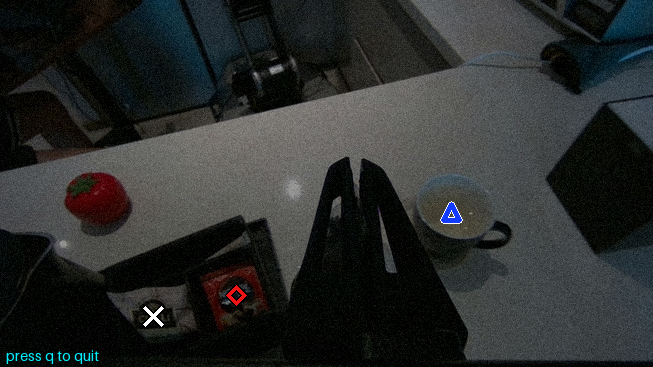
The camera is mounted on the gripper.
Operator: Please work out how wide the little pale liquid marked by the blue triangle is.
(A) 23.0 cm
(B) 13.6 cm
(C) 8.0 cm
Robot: C
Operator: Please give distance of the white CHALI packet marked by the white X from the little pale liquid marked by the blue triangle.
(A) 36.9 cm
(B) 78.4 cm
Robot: A
